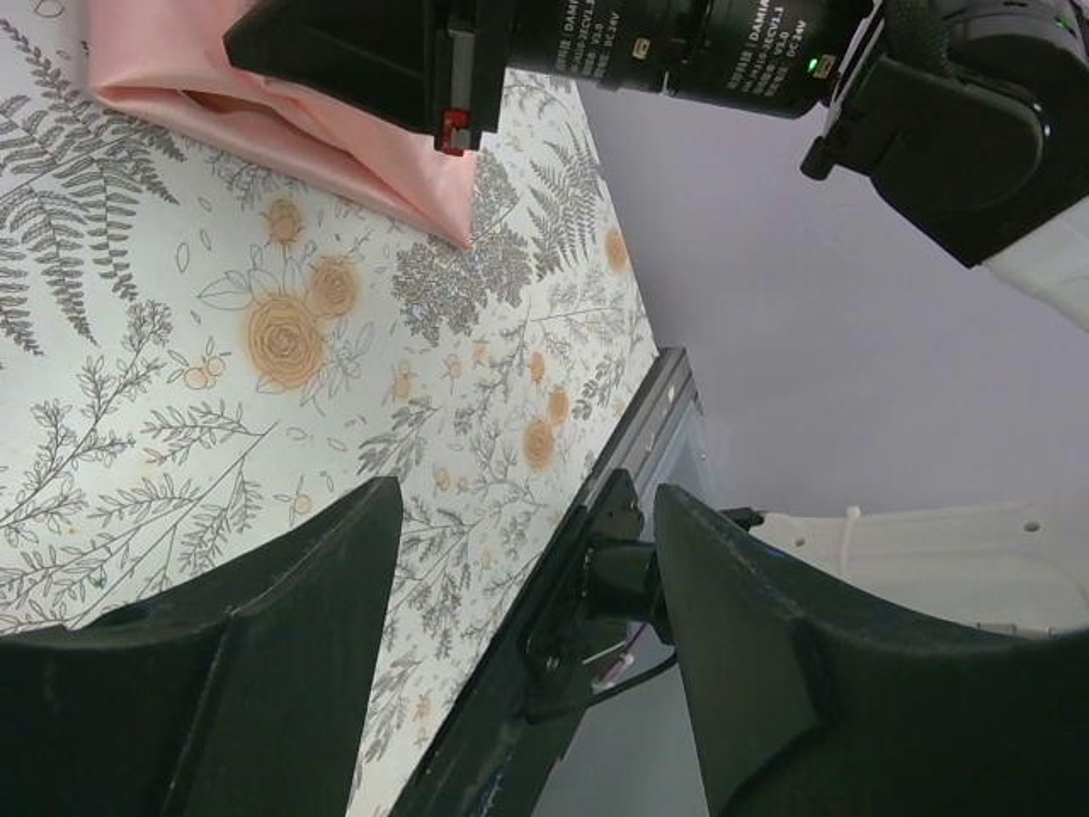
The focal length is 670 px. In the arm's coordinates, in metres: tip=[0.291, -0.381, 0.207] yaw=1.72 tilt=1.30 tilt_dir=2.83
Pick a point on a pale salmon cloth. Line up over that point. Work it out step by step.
Pale salmon cloth: at (160, 68)
Spot straight below the gripper: (115, 503)
Error right in the picture: about -0.016 m (as if seen from straight overhead; perspective puts the point's pixel right of the landing spot)
Error up in the picture: about 0.157 m
Picture right, in the arm's axes = (cos(yaw), sin(yaw)) = (cos(1.72), sin(1.72)) = (-0.149, 0.989)
Picture up, in the arm's axes = (-sin(yaw), cos(yaw)) = (-0.989, -0.149)
Move = error right * picture right + error up * picture up = -0.016 * (-0.149, 0.989) + 0.157 * (-0.989, -0.149) = (-0.153, -0.039) m
Target = tip + move = (0.291, -0.381) + (-0.153, -0.039) = (0.138, -0.420) m
Distance to move = sqrt((-0.153)^2 + (-0.039)^2) = 0.158 m
Lined up to begin with (within 0.02 m)? 0.158 >= 0.02, so no
